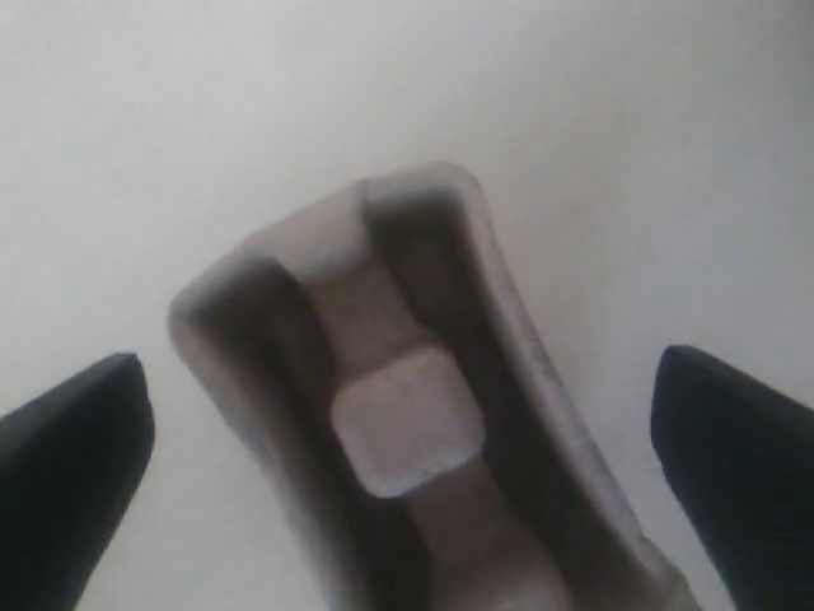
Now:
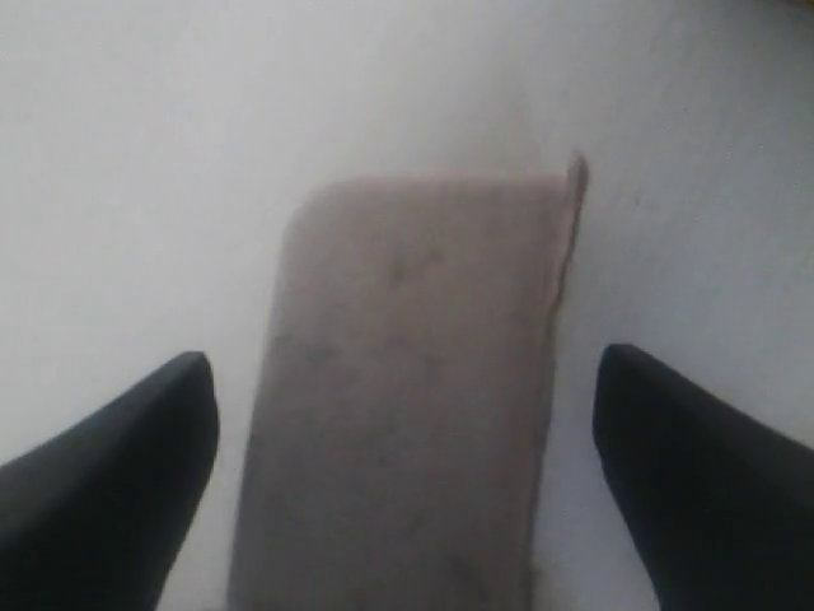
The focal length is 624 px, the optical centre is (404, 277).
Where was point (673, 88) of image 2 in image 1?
[749, 67]
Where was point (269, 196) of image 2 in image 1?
[355, 29]
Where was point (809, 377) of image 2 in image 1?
[768, 353]
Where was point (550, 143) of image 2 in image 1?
[624, 74]
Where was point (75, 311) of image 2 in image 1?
[143, 66]
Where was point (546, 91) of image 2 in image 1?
[638, 27]
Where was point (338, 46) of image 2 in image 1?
out of view
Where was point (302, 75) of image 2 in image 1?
out of view
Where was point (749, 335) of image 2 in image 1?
[731, 300]
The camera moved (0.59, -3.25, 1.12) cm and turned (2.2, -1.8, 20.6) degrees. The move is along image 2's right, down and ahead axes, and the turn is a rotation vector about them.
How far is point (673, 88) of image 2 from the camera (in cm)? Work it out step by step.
Match in image 1: (749, 67)
Lens distortion: small
With the camera's turn undone = (749, 67) rotated by (-2.2, 1.8, -20.6) degrees = (676, -21)
Shift in y = -21 - 88 = -109 px
Pixels from centre = -21 - 277 = -298 px
Depth = (focal length × move down - pixels from centre × move ahead) / shift = (624 × (-3.25) - (-298) × 1.12) / (-109) = (-2028 - (-333.76)) / (-109) = -1694.24 / (-109) = 15.5 cm
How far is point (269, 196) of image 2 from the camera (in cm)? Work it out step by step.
Match in image 1: (355, 29)
Lens distortion: small
With the camera's turn undone = (355, 29) rotated by (-2.2, 1.8, -20.6) degrees = (296, 86)
Shift in y = 86 - 196 = -110 px
Pixels from centre = 86 - 277 = -191 px
Depth = (focal length × move down - pixels from centre × move ahead) / shift = (624 × (-3.25) - (-191) × 1.12) / (-110) = (-2028 - (-213.92)) / (-110) = -1814.08 / (-110) = 16.5 cm
